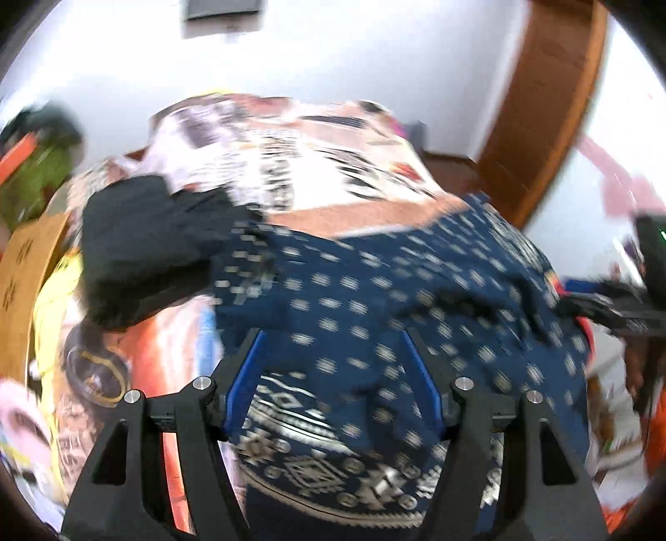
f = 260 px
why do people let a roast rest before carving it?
resting helps the meat hold on to its juices when you cut it.
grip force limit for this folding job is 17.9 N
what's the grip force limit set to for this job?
the grip force limit is 17.9 N.
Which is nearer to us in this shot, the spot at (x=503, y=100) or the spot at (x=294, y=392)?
The spot at (x=294, y=392)
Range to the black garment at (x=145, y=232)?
251 mm
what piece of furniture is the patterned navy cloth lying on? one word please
bed
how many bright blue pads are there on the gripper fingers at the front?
there are two blue pads.
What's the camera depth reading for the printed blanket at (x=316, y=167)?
393 mm
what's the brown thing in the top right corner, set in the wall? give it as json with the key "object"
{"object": "door"}
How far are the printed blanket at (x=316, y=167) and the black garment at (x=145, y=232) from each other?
276 mm
